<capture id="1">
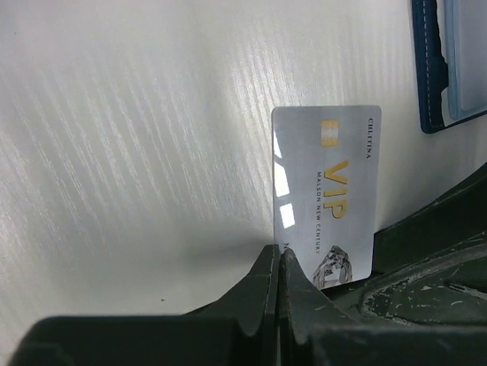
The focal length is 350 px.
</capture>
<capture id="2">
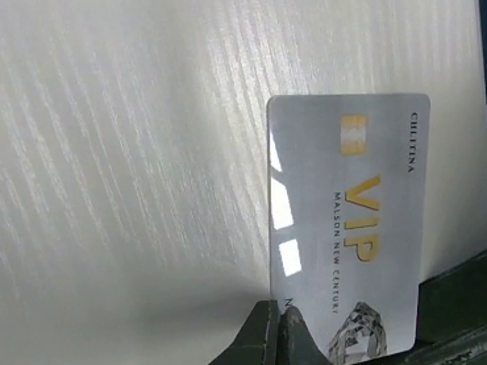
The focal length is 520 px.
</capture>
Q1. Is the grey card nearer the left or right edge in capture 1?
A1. right

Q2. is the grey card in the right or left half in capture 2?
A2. right

